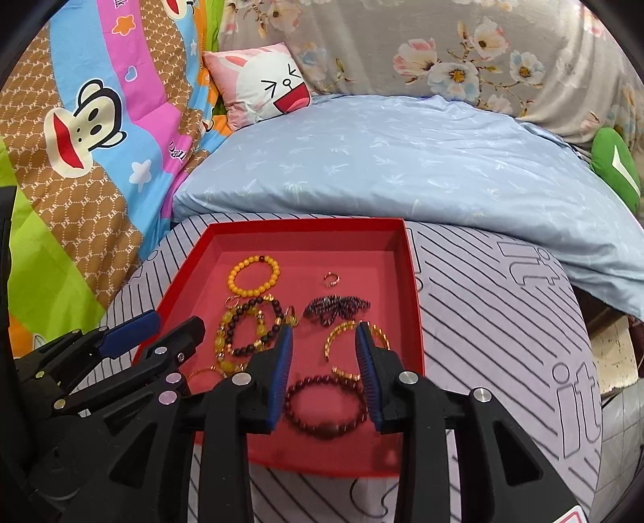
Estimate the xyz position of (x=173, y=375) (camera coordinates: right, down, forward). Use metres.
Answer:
(-0.059, 0.042, 0.080)

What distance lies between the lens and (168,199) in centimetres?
42.6

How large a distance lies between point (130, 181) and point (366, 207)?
1.345 ft

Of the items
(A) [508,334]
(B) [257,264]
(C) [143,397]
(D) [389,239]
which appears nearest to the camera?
(C) [143,397]

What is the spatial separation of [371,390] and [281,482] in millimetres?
147

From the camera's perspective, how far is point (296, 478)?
0.142 metres

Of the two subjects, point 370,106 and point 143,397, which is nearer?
point 143,397

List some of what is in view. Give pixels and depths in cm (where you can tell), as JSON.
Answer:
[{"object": "open gold cuff", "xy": [342, 342], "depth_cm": 22.2}, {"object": "maroon bead bracelet", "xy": [326, 402]}, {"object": "orange bead bracelet", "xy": [254, 276]}, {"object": "red tray", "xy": [407, 266], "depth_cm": 22.8}, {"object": "small ring", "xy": [331, 279]}, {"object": "dark purple chain", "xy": [336, 309]}]

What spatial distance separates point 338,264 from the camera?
0.955ft

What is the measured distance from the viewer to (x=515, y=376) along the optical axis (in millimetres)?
166

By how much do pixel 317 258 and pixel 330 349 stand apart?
0.393 feet

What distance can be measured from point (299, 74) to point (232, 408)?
3.462 feet

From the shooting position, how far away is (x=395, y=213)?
33.2 centimetres

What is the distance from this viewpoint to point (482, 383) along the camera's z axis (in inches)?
6.74

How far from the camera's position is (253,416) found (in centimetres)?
6.4

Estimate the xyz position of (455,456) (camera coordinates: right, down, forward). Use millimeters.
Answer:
(96, 134, 123)

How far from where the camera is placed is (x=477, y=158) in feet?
1.335

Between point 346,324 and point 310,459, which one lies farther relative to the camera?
point 346,324
